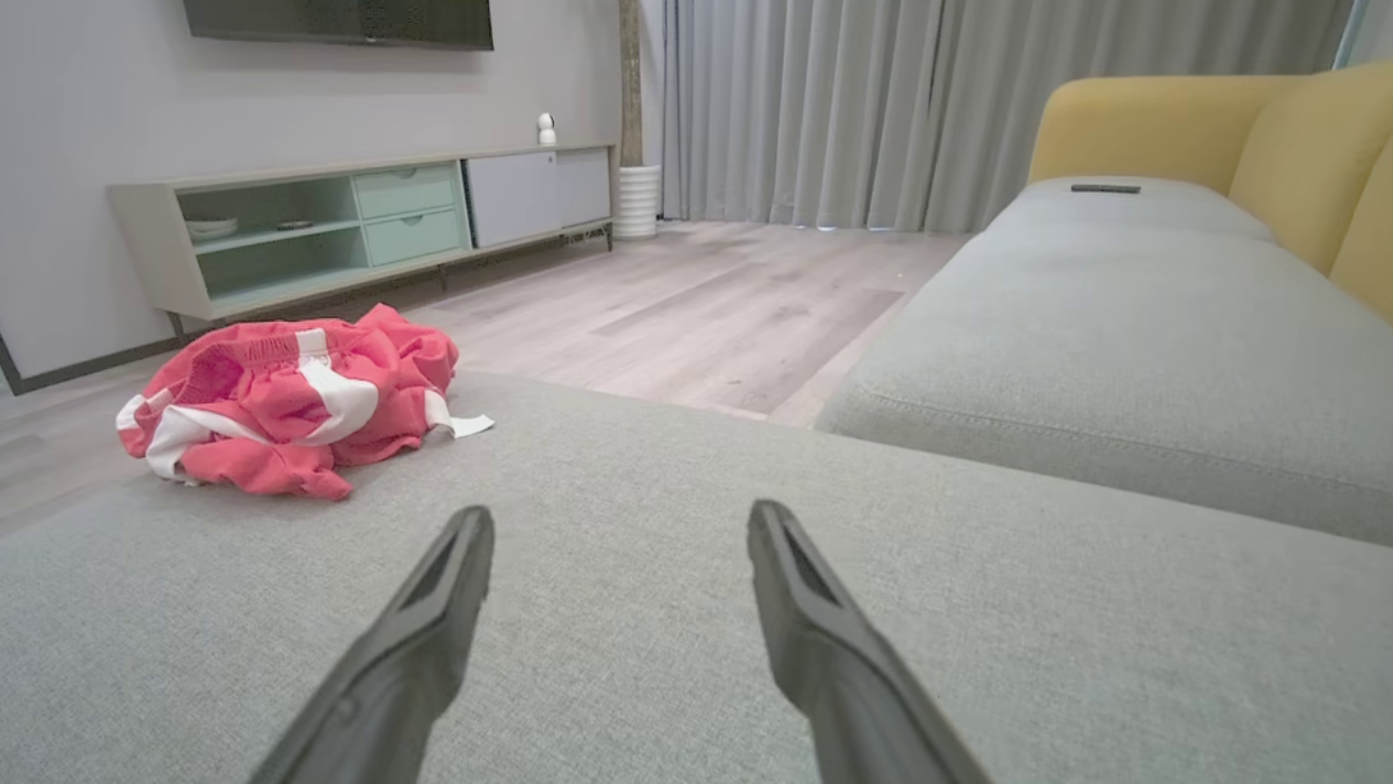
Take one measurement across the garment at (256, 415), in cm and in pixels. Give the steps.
Actual span ≈ 24.8 cm
Opposite edges: (119, 434), (444, 391)
Span in the image = √((444 − 119)² + (434 − 391)²) = 328 px
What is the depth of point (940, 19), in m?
2.984
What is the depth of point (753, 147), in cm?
371.9
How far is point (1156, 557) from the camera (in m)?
0.286
